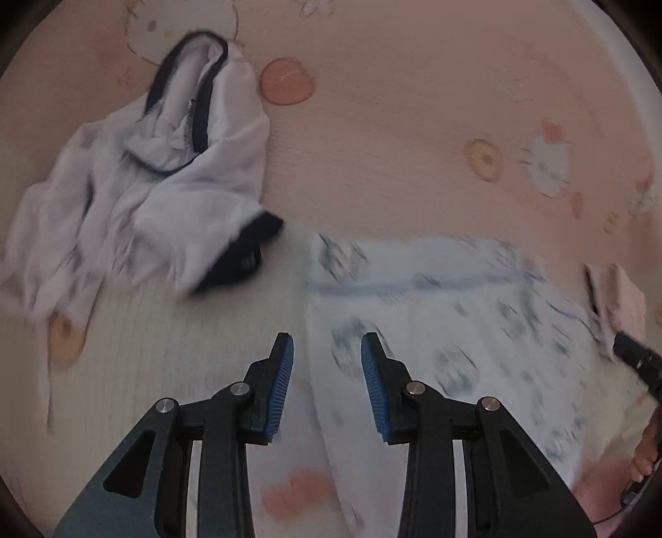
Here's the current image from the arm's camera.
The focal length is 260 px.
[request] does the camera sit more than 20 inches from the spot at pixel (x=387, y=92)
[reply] Nope
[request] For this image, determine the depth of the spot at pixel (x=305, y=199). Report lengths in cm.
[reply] Estimated at 20.6 centimetres.
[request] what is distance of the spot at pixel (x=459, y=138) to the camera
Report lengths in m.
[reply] 0.274 metres.
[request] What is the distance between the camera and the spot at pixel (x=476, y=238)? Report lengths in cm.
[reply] 23.7 centimetres.
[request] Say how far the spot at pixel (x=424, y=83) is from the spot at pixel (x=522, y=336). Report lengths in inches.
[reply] Around 12.9 inches.
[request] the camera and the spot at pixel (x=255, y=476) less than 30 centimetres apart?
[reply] Yep
